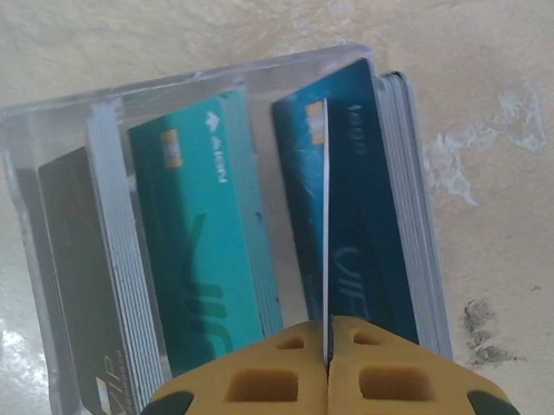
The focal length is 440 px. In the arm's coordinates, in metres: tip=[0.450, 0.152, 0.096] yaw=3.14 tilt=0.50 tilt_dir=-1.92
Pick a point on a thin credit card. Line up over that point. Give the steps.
Thin credit card: pixel (368, 273)
Where the gripper would land: (295, 269)
Offset right in the picture ≈ 0.010 m
Offset up in the picture ≈ 0.013 m
Picture right, in the arm's axes = (cos(yaw), sin(yaw)) = (cos(3.14), sin(3.14)) = (-1.000, 0.002)
Picture up, in the arm's axes = (-sin(yaw), cos(yaw)) = (-0.002, -1.000)
Move = offset right × picture right + offset up × picture up = 0.010 × (-1.000, 0.002) + 0.013 × (-0.002, -1.000) = (-0.010, -0.013) m
Target = tip + move = (0.450, 0.152) + (-0.010, -0.013) = (0.440, 0.139) m
Distance to move = √((-0.010)² + (-0.013)²) = 0.016 m
Lined up before the move (within 0.02 m)? 0.016 < 0.02, so yes
